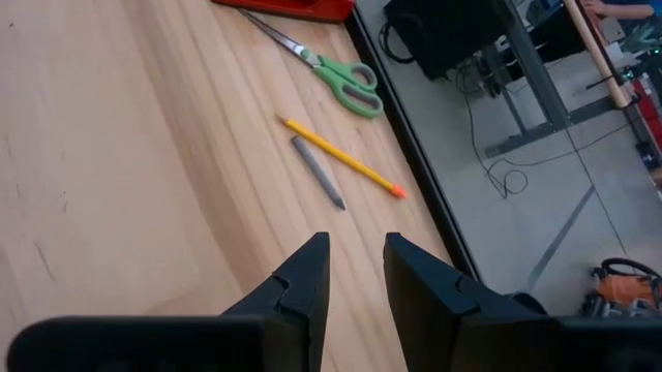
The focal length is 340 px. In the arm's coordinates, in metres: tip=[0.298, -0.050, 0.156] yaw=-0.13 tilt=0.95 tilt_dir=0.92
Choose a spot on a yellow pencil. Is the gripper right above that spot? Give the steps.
Yellow pencil: pixel (396, 190)
Spot straight below the gripper: (204, 296)
Offset right in the picture ~ 0.204 m
Offset up in the picture ~ 0.136 m
Picture right, in the arm's axes = (cos(yaw), sin(yaw)) = (cos(-0.13), sin(-0.13)) = (0.992, -0.130)
Picture up, in the arm's axes = (-sin(yaw), cos(yaw)) = (0.130, 0.992)
Move = offset right * picture right + offset up * picture up = 0.204 * (0.992, -0.130) + 0.136 * (0.130, 0.992) = (0.220, 0.108) m
Goal = tip + move = (0.298, -0.050) + (0.220, 0.108) = (0.518, 0.058) m
Length of the move = sqrt(0.220**2 + 0.108**2) = 0.245 m
Lined up (within 0.02 m)? 0.245 >= 0.02, so no
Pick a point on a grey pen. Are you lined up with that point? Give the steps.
Grey pen: pixel (297, 141)
Spot straight below the gripper: (204, 296)
Offset right in the picture ~ 0.067 m
Offset up in the picture ~ 0.153 m
Picture right, in the arm's axes = (cos(yaw), sin(yaw)) = (cos(-0.13), sin(-0.13)) = (0.992, -0.130)
Picture up, in the arm's axes = (-sin(yaw), cos(yaw)) = (0.130, 0.992)
Move = offset right * picture right + offset up * picture up = 0.067 * (0.992, -0.130) + 0.153 * (0.130, 0.992) = (0.086, 0.143) m
Goal = tip + move = (0.298, -0.050) + (0.086, 0.143) = (0.384, 0.093) m
Length of the move = sqrt(0.086**2 + 0.143**2) = 0.167 m
Lined up (within 0.02 m)? 0.167 >= 0.02, so no
